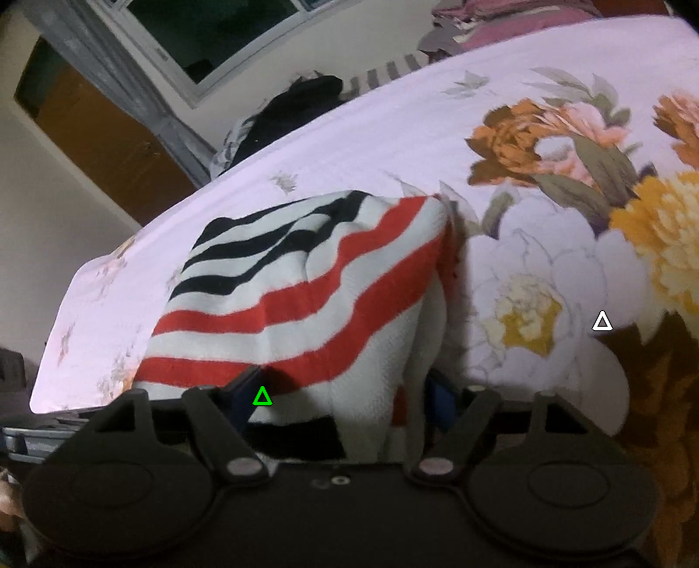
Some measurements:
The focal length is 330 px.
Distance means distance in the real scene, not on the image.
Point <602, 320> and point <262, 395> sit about 154 millimeters from each other.
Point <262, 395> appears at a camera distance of 128 millimeters.
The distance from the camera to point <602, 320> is 112 millimeters.
